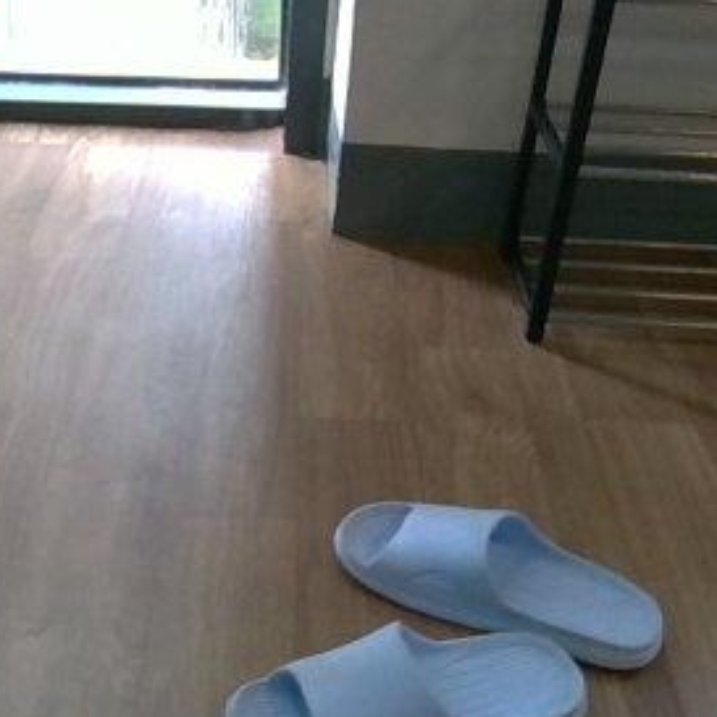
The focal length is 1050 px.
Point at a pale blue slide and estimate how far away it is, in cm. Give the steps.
Location: (471, 565)
Edge pixels: (343, 525), (663, 621)
Span in the image = √((663 - 343)² + (621 - 525)²) = 334 px
True span ≈ 23.7 cm
Distance = focal length × true span / span in the image = 1050 × 23.7 / 334 = 74.5 cm
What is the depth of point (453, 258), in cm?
125.1
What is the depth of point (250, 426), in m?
0.965
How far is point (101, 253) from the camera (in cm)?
126.3
